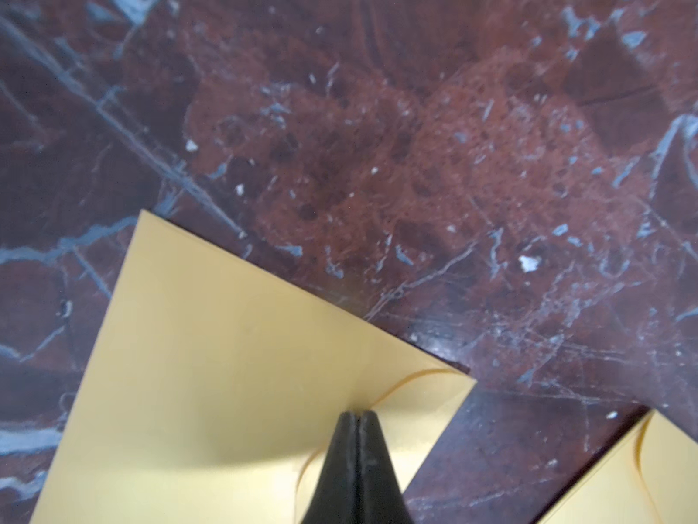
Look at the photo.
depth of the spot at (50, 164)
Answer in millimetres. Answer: approximately 78 mm
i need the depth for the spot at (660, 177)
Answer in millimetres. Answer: approximately 84 mm
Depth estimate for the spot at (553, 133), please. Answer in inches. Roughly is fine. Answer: approximately 3 in
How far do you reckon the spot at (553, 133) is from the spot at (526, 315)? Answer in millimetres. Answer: approximately 51 mm
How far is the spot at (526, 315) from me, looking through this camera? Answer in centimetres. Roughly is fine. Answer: approximately 9 cm
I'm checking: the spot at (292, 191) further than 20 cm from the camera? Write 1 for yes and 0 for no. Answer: 0
